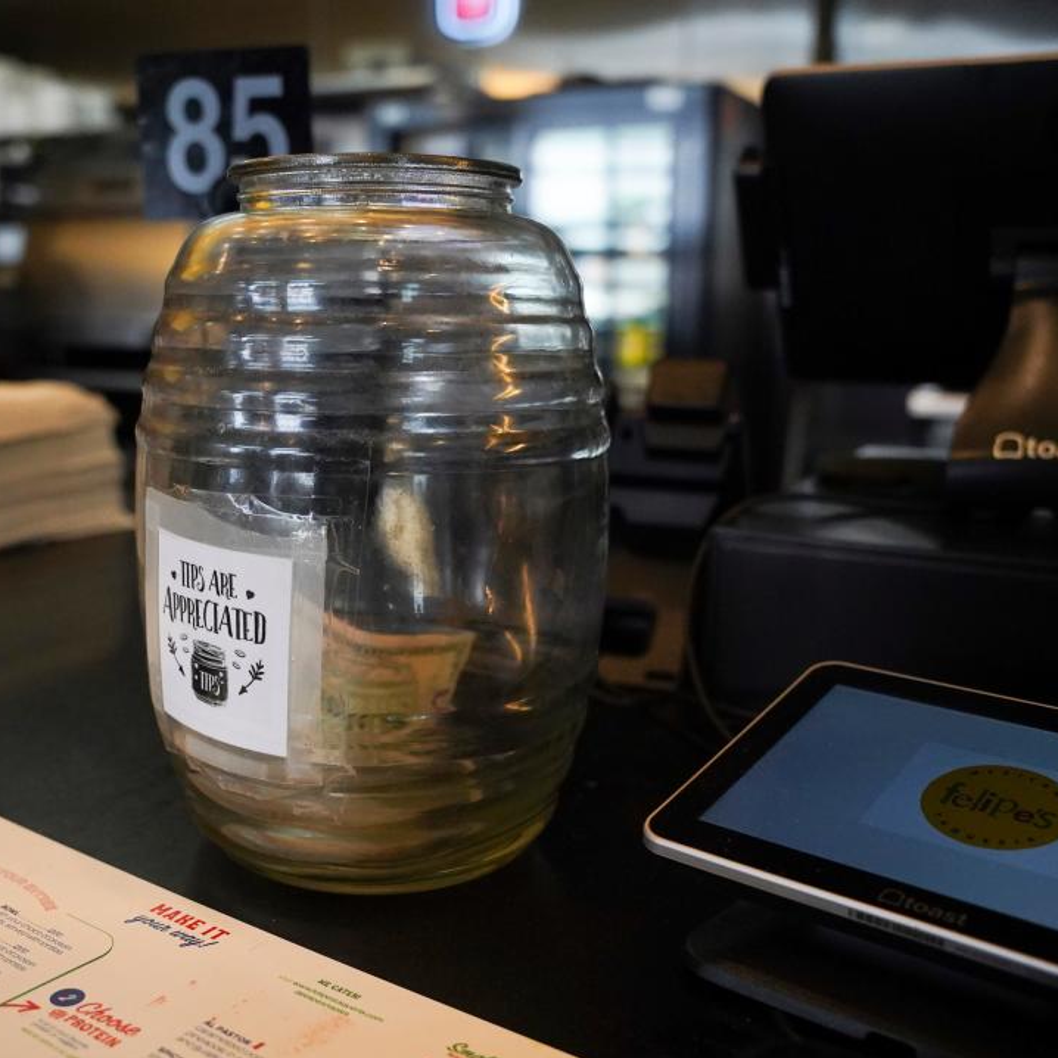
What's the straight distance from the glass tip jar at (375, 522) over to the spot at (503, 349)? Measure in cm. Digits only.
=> 9.8
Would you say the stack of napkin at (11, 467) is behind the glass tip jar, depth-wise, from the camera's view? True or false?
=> true
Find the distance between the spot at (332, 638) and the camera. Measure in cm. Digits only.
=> 74.1
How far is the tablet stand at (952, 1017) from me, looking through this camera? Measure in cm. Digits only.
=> 69.1
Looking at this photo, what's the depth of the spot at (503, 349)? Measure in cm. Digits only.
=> 77.5
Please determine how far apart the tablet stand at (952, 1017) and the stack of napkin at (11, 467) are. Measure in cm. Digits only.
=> 91.7
